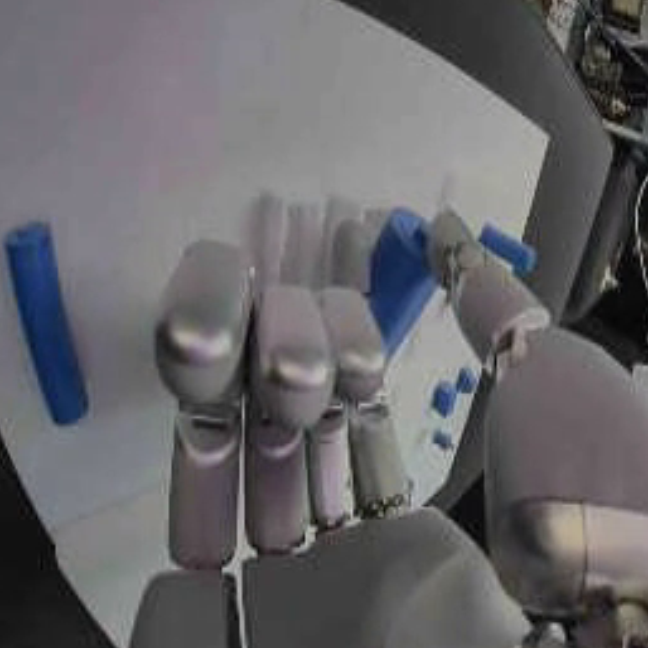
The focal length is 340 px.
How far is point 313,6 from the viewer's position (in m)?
0.112

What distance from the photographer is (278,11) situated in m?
0.106

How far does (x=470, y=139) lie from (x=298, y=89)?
0.129 m

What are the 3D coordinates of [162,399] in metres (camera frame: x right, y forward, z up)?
(-0.071, 0.141, -0.025)

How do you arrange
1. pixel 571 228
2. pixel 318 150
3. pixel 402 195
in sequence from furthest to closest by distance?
pixel 571 228, pixel 402 195, pixel 318 150

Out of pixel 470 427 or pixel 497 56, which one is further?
pixel 470 427

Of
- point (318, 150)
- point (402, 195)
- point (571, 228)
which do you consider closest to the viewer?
point (318, 150)

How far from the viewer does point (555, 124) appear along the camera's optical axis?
270 mm

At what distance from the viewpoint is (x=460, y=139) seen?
0.190 m

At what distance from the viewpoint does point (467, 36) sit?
16.2cm

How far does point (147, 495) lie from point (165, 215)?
10.6 centimetres

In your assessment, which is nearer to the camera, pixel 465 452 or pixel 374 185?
pixel 374 185

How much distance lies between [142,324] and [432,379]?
0.232m

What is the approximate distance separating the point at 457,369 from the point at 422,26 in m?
0.245

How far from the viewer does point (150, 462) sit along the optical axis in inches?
5.77

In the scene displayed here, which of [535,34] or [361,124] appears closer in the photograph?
[361,124]

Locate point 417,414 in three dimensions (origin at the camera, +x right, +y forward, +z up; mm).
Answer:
(82, 294, -66)

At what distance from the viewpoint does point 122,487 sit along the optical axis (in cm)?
14.2

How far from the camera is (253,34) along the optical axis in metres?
0.105

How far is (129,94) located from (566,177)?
0.449m

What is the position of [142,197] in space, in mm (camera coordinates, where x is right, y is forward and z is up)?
(-63, 107, 33)

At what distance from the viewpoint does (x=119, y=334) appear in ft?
0.392

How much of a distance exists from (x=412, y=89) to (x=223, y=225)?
0.107 metres
